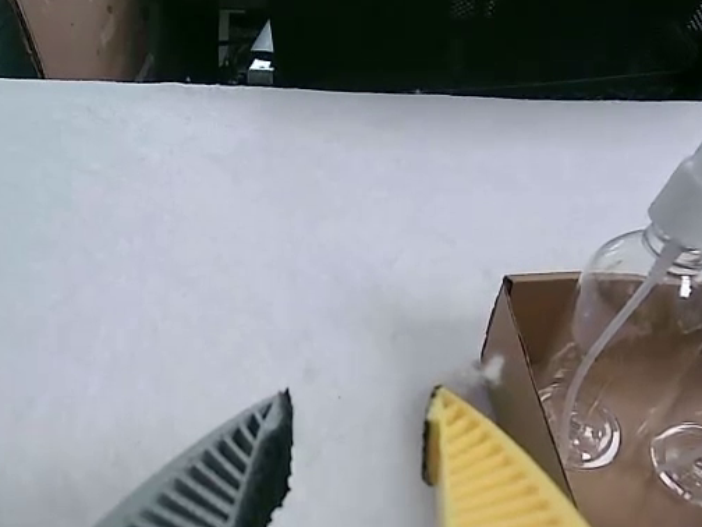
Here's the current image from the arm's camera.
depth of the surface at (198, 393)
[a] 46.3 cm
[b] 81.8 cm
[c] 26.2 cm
c
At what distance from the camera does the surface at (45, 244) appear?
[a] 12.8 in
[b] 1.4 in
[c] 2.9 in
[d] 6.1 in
a
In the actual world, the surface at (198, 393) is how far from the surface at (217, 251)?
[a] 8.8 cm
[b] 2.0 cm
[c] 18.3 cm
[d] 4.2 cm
a
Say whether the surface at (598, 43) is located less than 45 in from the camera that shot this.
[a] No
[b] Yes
b
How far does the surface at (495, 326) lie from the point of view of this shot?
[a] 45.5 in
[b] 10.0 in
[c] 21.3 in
b
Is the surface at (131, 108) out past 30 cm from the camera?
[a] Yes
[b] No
a
